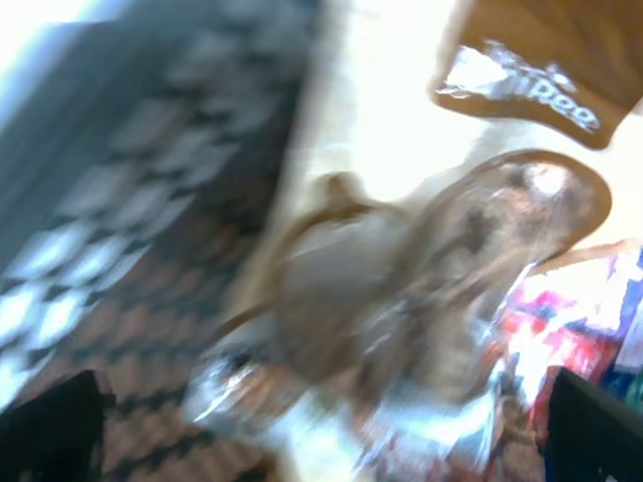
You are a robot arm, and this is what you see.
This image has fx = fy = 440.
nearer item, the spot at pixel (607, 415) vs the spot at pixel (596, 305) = spot at pixel (607, 415)
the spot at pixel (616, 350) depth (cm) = 19
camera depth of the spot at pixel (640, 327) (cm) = 19
